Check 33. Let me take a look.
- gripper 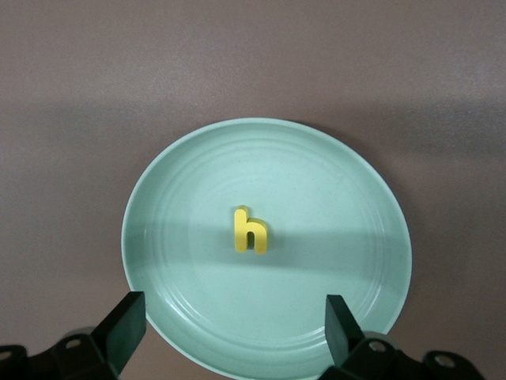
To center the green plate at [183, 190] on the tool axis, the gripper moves 4 centimeters to the left and 6 centimeters up.
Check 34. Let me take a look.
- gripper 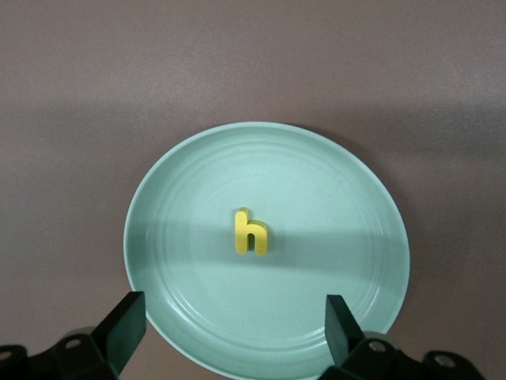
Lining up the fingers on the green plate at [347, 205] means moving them 7 centimeters to the right and 5 centimeters up.
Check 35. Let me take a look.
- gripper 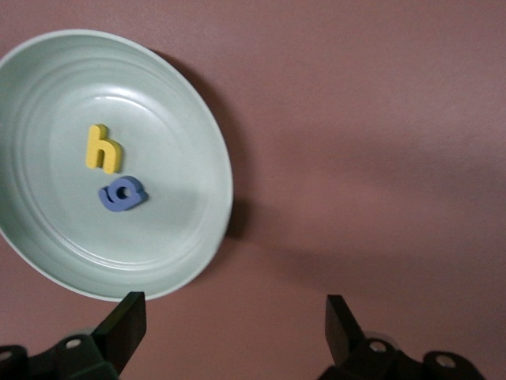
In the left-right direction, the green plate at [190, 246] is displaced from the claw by 4 centimeters to the left.
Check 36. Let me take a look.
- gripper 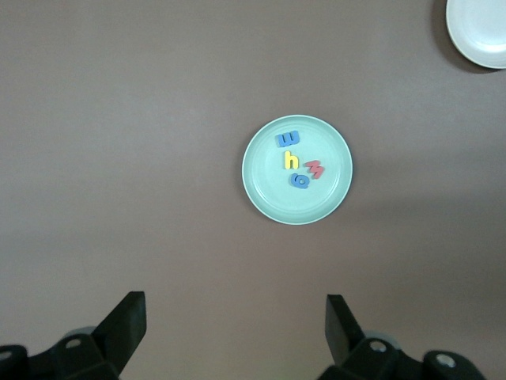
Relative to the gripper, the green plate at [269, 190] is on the right.
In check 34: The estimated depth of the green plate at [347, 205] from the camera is 21 centimeters.
